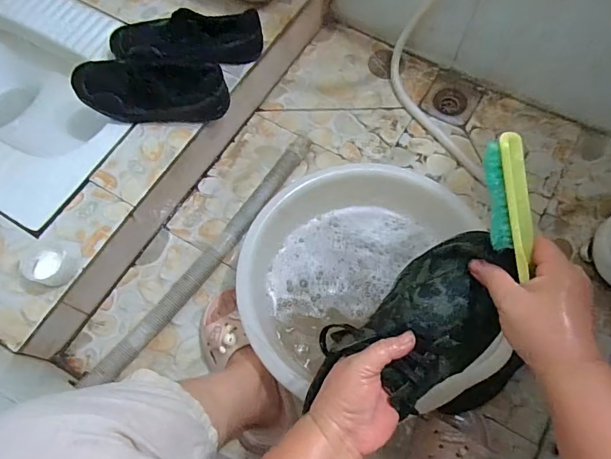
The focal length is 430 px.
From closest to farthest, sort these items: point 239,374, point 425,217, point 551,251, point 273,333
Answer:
point 551,251 < point 239,374 < point 273,333 < point 425,217

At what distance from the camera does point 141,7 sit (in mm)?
840

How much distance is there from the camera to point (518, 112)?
2.994 feet

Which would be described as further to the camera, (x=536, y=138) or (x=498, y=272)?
(x=536, y=138)

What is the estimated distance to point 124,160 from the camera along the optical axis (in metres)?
0.708

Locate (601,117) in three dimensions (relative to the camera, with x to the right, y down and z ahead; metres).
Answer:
(0.550, -0.204, 0.832)

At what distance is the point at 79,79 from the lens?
738 mm

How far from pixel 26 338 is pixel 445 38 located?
88.1 cm

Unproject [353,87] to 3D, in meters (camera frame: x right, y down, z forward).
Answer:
(0.097, -0.284, 0.904)

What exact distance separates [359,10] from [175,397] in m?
0.854

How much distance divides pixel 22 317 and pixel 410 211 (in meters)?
0.603

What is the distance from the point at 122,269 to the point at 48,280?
0.444 feet

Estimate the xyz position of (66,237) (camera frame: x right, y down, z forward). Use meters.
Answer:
(-0.364, 0.014, 0.647)

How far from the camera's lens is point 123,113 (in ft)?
2.418

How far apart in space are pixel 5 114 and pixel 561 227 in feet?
3.840

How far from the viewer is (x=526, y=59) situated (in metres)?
0.841

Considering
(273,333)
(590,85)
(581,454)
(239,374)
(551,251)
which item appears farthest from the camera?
(590,85)

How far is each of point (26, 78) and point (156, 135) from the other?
516 millimetres

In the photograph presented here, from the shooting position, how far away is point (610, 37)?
74.2cm

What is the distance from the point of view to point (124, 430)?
1.035ft

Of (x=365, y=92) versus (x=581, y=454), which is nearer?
(x=581, y=454)

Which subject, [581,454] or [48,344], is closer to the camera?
[581,454]

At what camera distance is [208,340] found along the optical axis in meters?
0.650
